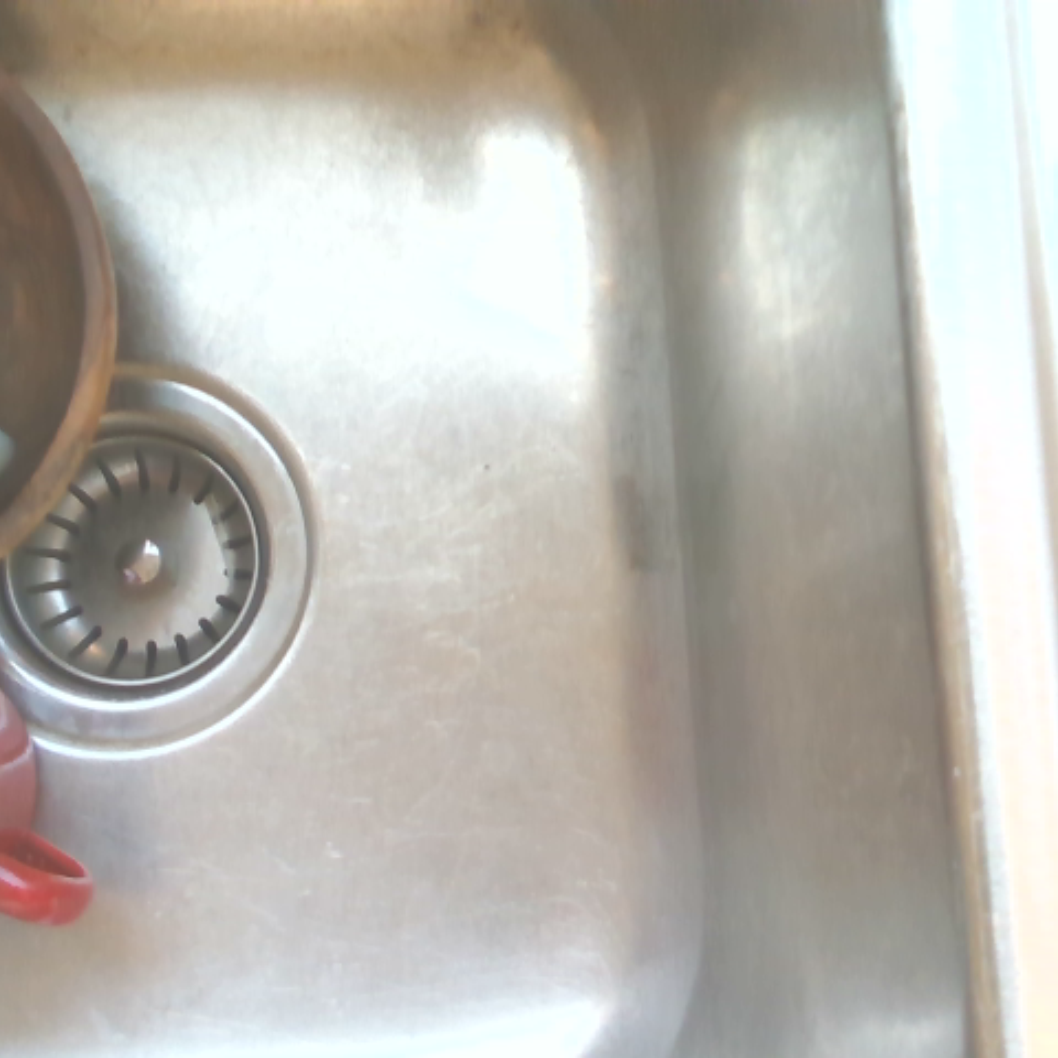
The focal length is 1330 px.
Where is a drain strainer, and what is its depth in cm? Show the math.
Pixel: (133, 585)
Edge pixels: (69, 671), (220, 468)
Size in the image = sqrt((220 - 69)**2 + (671 - 468)**2) = 253 px
Real size ~ 7.5 cm
Distance = focal length * real size / size in the image = 1330 * 7.5 / 253 = 39.4 cm
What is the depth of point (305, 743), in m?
0.394
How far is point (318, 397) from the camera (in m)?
0.405
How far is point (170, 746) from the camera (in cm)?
39.5
